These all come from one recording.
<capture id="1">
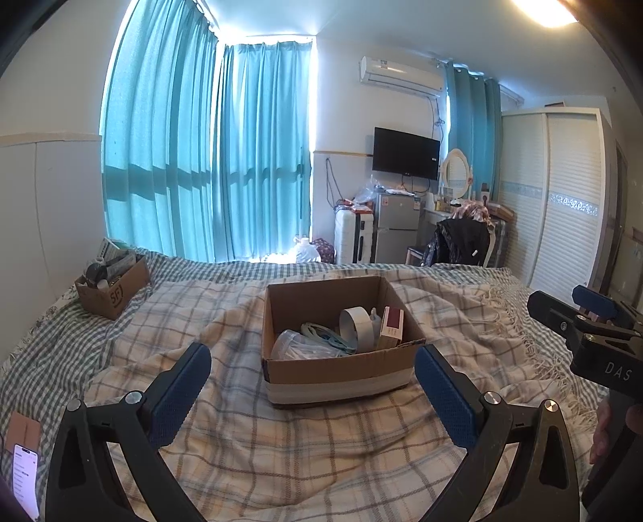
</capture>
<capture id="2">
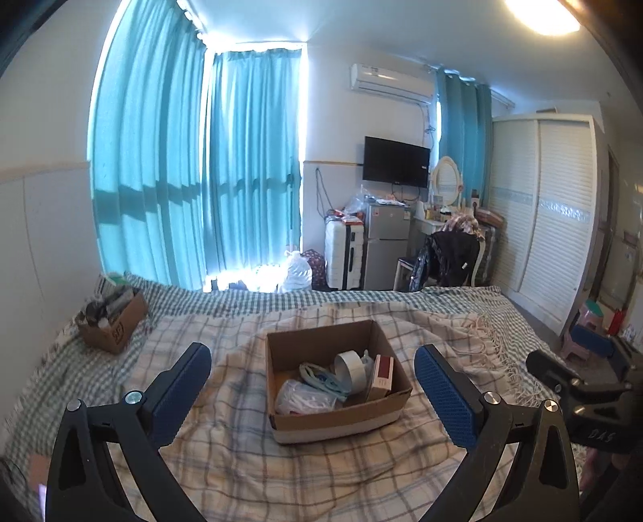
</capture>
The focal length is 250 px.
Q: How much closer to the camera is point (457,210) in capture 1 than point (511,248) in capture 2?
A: 0.65 m
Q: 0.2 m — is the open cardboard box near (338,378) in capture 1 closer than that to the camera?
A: nope
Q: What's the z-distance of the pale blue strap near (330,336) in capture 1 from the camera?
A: 0.43 m
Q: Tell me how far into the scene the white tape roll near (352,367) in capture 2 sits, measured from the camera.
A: 0.41 m
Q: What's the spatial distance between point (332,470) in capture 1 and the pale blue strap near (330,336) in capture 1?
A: 0.24 m
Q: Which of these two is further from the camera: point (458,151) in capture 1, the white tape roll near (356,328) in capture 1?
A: point (458,151) in capture 1
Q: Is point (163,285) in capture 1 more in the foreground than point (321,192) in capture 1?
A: yep
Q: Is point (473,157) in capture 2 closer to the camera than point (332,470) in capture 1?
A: nope
